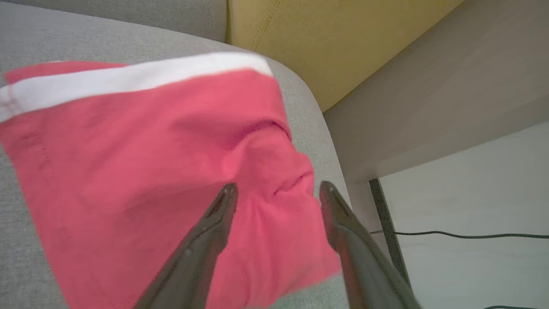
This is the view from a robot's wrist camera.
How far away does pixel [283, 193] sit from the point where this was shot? 16.7 cm.
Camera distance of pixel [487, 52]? 31.9 cm.
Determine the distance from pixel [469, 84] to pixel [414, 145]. 13.8 cm.
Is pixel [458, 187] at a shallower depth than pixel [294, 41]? No.
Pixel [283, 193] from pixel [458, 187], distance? 65.6 cm.
